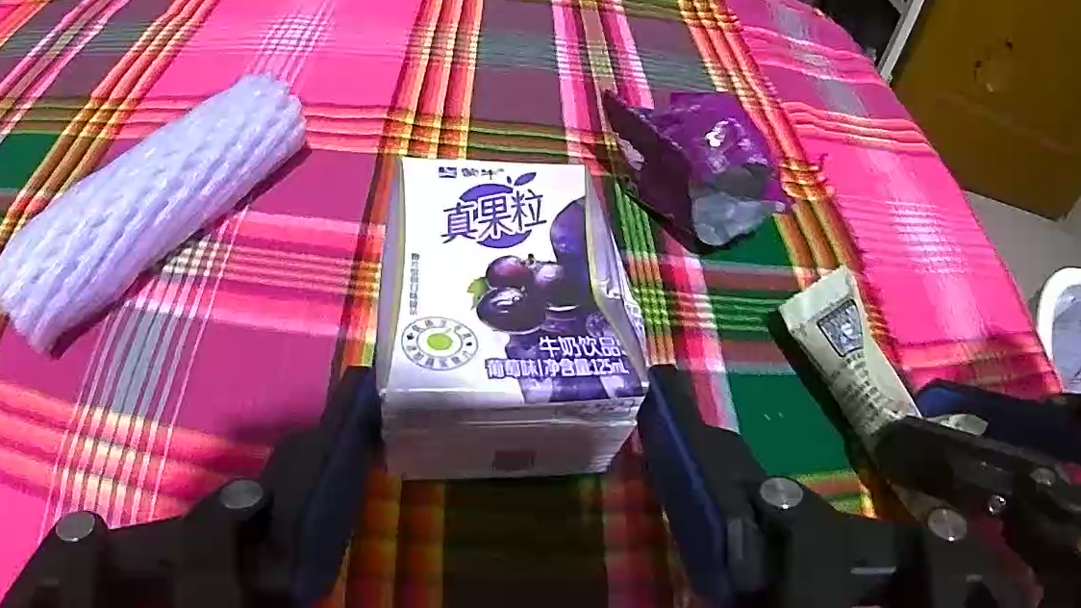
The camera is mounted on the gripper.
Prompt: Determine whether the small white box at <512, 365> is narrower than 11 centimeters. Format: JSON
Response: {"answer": true}

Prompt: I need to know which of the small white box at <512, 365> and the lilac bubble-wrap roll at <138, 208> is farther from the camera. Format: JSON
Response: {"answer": "lilac bubble-wrap roll"}

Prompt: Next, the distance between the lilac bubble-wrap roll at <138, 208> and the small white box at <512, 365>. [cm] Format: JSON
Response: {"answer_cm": 11.2}

